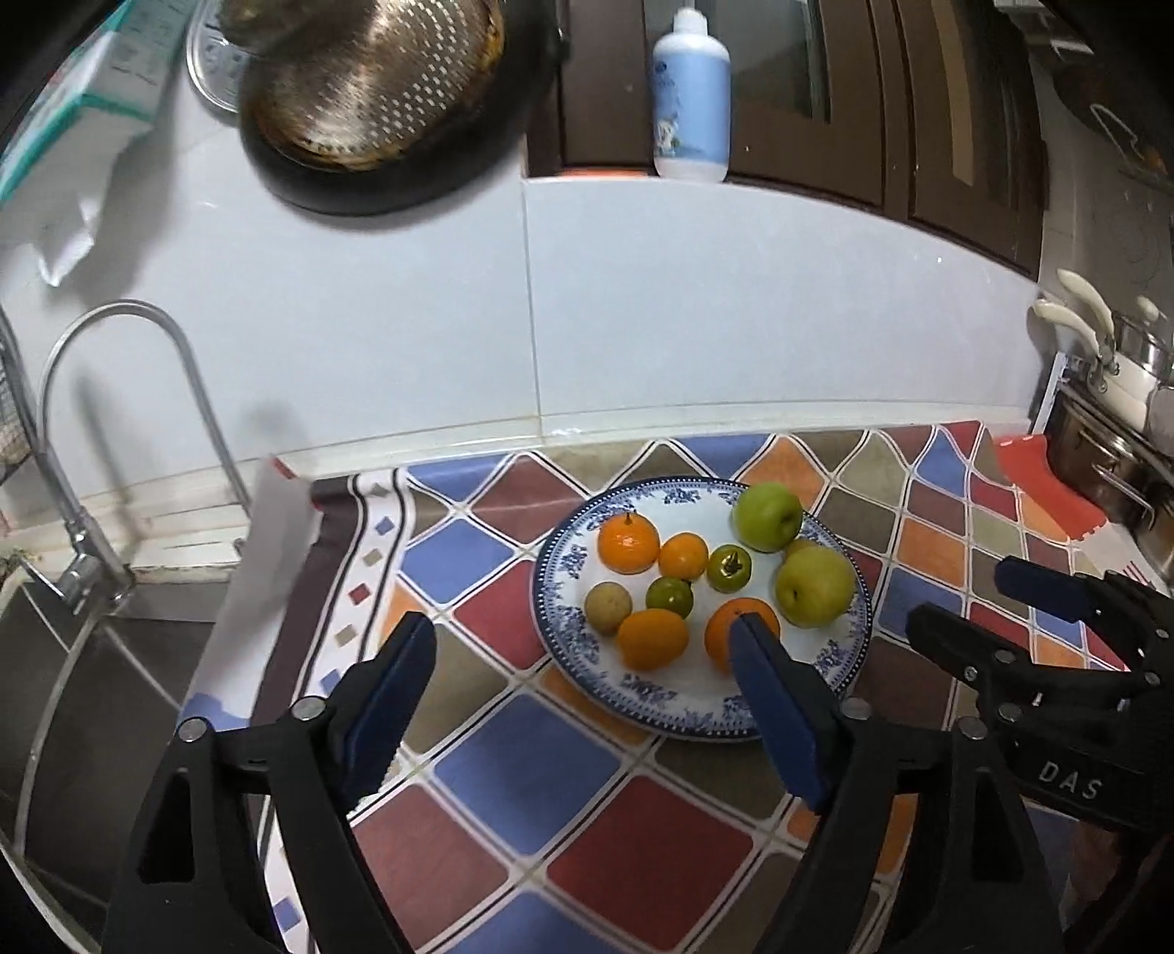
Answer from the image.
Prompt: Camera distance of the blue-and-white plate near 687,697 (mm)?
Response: Depth: 209 millimeters.

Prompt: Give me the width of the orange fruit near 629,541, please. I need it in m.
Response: Around 0.039 meters, I'd say.

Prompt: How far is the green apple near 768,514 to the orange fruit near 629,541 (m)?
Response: They're about 0.095 meters apart.

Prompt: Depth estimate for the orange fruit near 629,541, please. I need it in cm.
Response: 27.8 centimeters.

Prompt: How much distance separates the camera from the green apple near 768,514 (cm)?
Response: About 28.0 centimeters.

